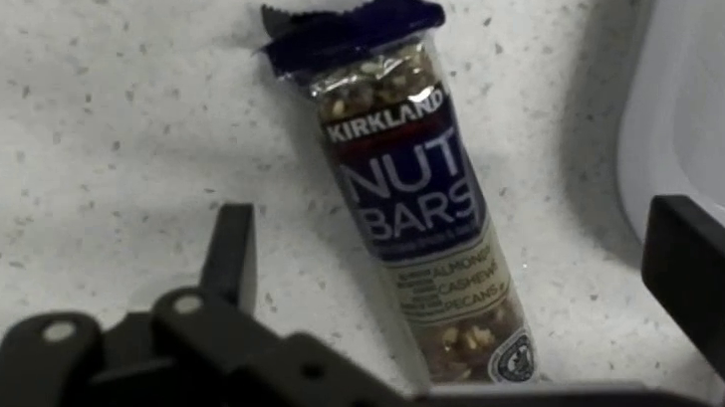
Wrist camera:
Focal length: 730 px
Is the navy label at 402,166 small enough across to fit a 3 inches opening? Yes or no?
yes
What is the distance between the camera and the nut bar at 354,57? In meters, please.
0.176 meters
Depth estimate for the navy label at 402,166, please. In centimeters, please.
18.3 centimeters
